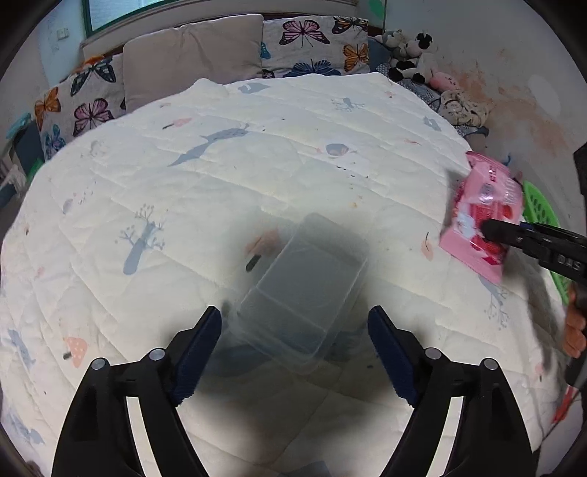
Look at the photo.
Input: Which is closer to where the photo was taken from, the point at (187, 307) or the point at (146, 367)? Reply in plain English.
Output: The point at (146, 367), I think.
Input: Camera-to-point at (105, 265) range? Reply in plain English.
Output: Around 13.4cm.
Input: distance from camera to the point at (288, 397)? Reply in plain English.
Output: That's 10.7cm.
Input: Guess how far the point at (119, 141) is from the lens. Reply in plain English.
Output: 20.8cm from the camera.
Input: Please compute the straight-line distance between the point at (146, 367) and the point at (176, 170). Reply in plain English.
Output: roughly 17.6cm
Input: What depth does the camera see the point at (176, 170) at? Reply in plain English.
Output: Approximately 18.1cm.
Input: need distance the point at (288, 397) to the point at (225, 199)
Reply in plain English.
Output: Estimated: 14.5cm.
